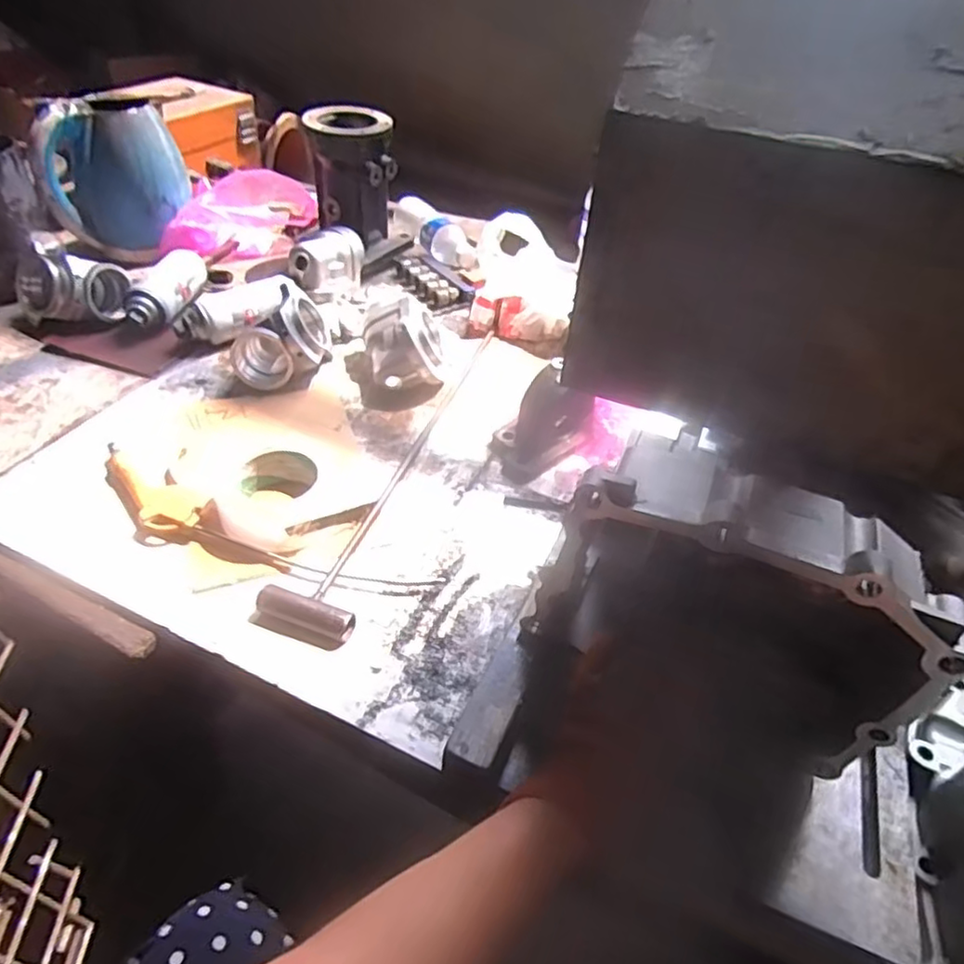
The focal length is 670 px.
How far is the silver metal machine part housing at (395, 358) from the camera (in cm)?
82.6
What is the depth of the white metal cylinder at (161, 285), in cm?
91.6
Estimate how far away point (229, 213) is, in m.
1.049
